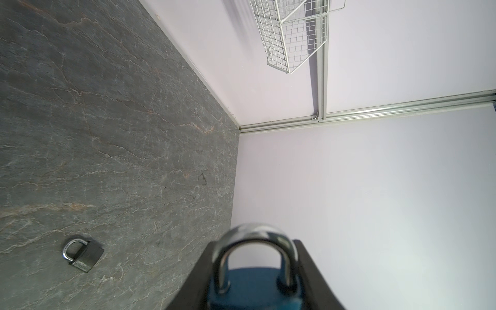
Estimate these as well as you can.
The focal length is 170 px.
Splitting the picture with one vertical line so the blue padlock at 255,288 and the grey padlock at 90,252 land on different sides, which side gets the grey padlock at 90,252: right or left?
Left.
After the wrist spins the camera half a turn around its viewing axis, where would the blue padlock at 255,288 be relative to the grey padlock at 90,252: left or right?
Left.
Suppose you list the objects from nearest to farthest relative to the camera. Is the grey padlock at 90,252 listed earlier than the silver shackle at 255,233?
No.
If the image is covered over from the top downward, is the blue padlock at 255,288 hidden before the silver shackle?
No.
